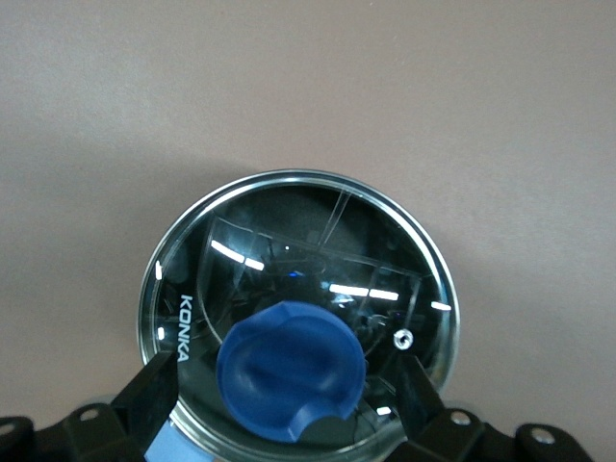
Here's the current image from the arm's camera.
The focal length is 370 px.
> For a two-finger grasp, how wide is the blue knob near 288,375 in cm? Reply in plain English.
The width across the blue knob near 288,375 works out to 6.2 centimeters.
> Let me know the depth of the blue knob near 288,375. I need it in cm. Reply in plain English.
Measured from the camera, the blue knob near 288,375 is 15.7 centimeters away.
